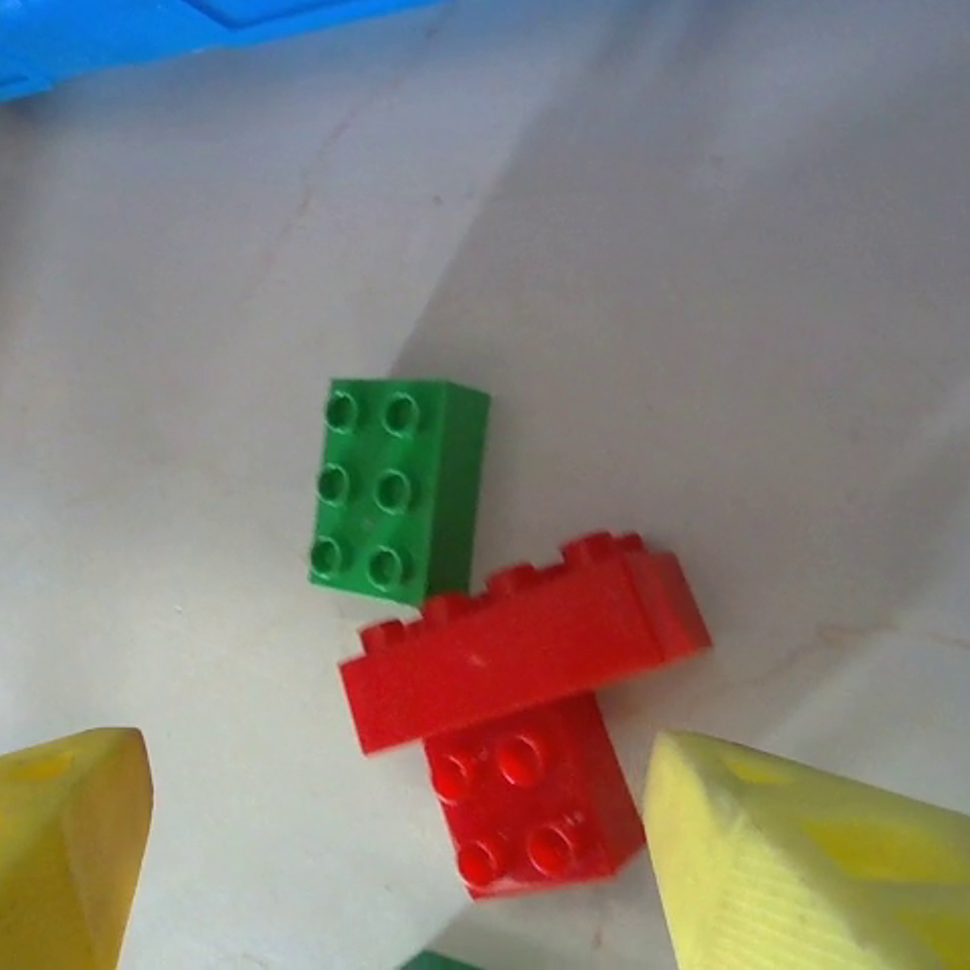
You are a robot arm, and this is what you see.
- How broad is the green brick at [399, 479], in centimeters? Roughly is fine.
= 4
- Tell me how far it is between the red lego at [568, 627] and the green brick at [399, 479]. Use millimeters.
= 51
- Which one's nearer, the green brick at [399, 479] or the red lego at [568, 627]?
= red lego
